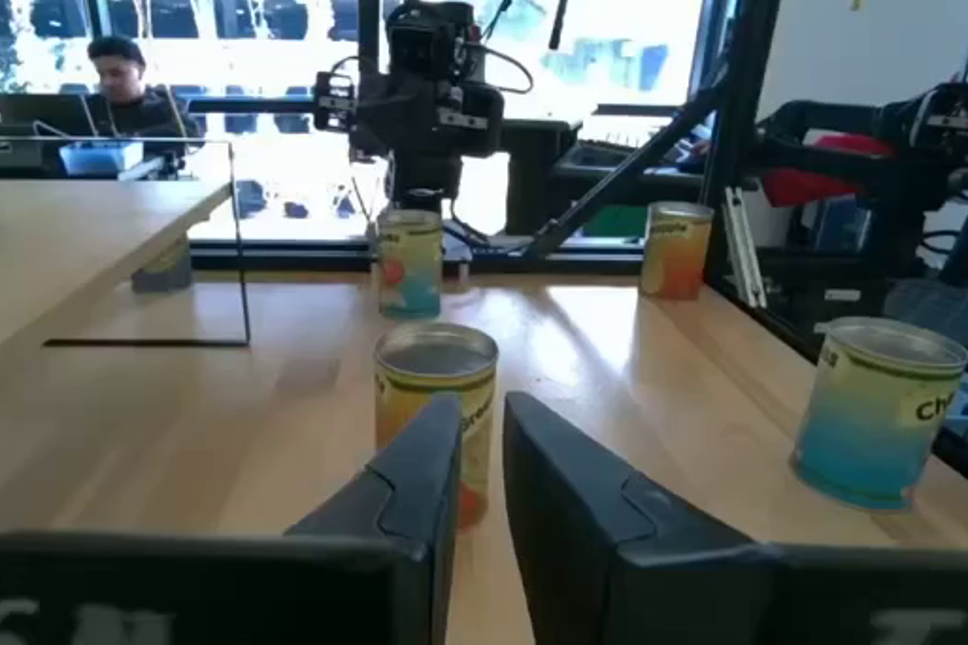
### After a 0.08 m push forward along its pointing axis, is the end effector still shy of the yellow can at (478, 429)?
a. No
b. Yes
b

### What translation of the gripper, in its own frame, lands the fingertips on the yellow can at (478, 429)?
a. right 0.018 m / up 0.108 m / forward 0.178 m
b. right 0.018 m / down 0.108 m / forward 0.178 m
b

